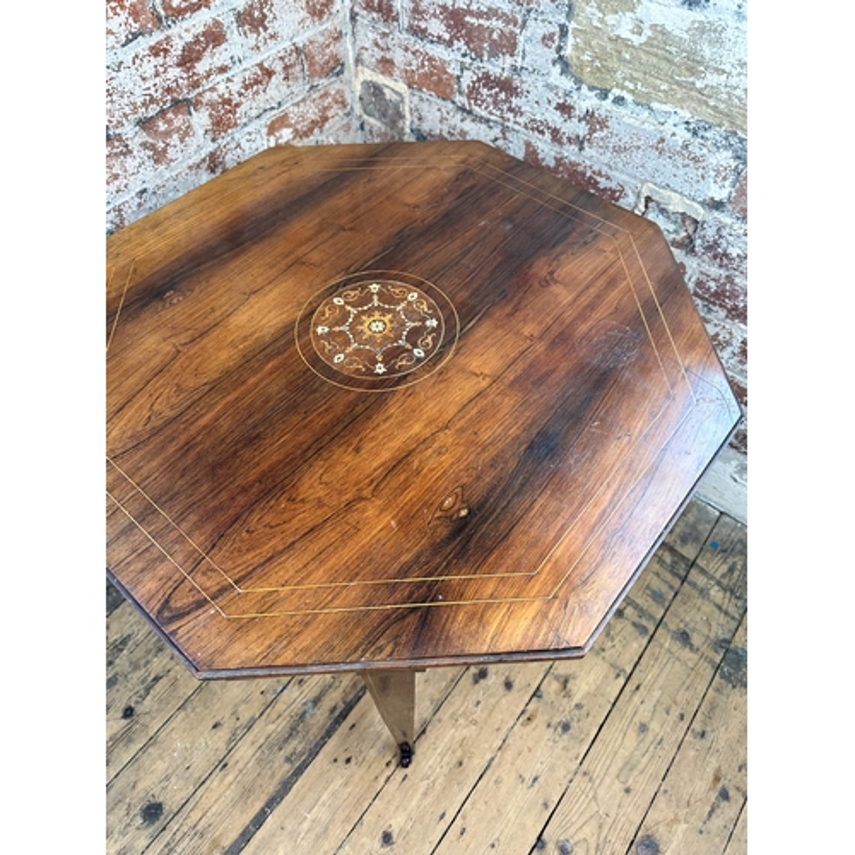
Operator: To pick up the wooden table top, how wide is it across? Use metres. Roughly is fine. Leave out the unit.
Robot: 0.8
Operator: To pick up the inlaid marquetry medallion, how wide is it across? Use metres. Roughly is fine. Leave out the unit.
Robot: 0.2
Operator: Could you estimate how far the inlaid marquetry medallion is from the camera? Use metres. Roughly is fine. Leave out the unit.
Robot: 1.5
